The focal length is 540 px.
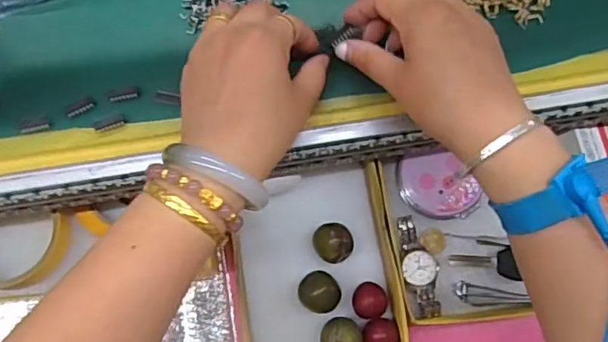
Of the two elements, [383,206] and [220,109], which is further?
[383,206]

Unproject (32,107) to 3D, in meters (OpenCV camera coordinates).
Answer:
(-0.175, -0.041, 0.350)

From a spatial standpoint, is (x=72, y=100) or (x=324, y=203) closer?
(x=72, y=100)

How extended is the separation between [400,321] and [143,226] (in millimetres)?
214

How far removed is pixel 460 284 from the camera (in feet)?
1.359

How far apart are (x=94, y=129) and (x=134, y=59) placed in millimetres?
56

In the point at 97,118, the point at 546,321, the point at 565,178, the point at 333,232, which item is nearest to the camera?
the point at 565,178

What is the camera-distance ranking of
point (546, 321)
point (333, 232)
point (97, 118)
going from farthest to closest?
point (333, 232), point (97, 118), point (546, 321)

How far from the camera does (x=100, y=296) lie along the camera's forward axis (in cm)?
25.5

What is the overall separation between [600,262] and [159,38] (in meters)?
0.301

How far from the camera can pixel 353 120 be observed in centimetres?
36.0

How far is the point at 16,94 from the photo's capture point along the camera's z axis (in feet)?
1.156

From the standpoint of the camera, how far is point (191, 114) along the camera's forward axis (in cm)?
30.2

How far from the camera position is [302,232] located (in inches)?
16.95

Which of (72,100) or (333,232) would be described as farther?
(333,232)

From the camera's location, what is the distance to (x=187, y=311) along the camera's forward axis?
432 mm

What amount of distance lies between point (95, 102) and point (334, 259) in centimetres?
20.0

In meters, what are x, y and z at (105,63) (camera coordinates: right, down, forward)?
(-0.133, -0.072, 0.364)

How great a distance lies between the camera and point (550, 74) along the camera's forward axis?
38.1cm

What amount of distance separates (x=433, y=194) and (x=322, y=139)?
119 mm

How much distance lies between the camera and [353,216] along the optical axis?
0.436m

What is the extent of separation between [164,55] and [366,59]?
0.138m

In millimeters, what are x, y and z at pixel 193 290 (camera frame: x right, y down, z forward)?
(-87, 95, 429)
